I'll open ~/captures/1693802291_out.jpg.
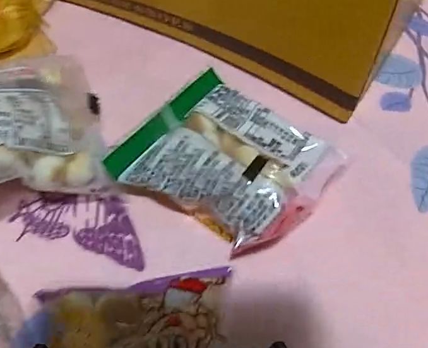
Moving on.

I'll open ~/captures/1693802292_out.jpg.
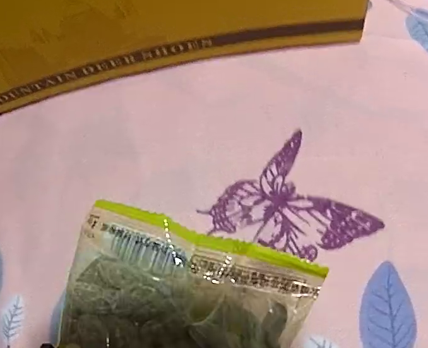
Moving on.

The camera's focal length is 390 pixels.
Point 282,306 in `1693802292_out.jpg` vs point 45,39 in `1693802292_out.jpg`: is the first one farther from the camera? Nope.
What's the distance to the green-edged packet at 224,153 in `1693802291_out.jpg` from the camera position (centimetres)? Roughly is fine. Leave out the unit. 15
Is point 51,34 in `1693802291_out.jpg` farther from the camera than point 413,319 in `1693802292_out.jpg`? Yep.
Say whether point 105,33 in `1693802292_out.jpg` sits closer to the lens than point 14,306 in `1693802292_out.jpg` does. Nope.
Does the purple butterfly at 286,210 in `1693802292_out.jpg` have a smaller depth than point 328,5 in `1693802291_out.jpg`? Nope.
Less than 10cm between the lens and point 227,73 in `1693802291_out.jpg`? Nope.
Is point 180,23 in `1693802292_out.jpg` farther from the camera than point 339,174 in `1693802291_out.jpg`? Yep.
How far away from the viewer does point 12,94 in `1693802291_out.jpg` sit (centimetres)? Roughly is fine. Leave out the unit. 14
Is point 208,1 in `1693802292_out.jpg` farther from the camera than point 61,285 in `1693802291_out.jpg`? Yep.
